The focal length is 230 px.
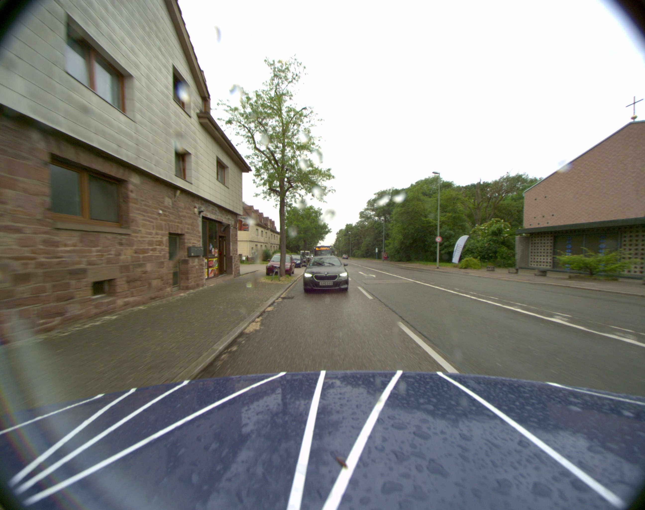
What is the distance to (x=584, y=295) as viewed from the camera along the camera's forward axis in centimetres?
917

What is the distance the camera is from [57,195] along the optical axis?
4359 millimetres

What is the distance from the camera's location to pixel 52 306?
398cm

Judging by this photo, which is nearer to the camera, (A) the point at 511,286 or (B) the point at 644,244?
(A) the point at 511,286

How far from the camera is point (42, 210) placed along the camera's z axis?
12.9ft

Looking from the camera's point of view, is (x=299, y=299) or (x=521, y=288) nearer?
(x=299, y=299)

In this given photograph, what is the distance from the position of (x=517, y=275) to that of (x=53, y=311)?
2252cm

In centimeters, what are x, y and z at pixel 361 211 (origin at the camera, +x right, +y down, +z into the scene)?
(1235, -1499, 7372)

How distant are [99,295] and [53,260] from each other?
1305 millimetres

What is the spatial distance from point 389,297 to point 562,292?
7796 millimetres

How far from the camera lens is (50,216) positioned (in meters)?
4.27

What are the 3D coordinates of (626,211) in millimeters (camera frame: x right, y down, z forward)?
(24598, -3759, 18419)

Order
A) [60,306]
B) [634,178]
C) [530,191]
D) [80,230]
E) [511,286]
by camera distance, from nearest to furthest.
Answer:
[60,306] → [80,230] → [511,286] → [634,178] → [530,191]

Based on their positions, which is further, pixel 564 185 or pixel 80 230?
pixel 564 185

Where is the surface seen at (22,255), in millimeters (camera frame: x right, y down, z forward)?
(-4852, -36, 3646)

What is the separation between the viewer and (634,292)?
9.40m

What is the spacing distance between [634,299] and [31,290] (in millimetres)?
16867

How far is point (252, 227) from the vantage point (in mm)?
34520

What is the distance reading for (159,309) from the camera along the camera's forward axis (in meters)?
6.20

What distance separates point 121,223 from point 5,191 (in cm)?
218

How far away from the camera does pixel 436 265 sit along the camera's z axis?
29.2 metres

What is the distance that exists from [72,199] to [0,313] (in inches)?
95.0

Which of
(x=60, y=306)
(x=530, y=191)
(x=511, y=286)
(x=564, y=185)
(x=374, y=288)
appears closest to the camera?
(x=60, y=306)
